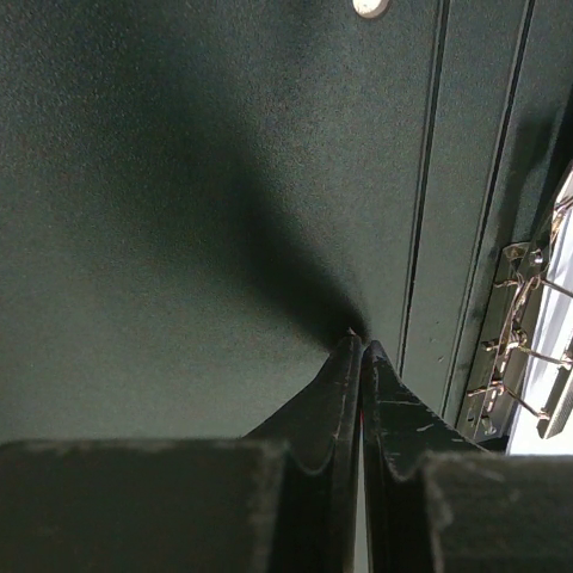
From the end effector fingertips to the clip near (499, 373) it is 2.1 in.
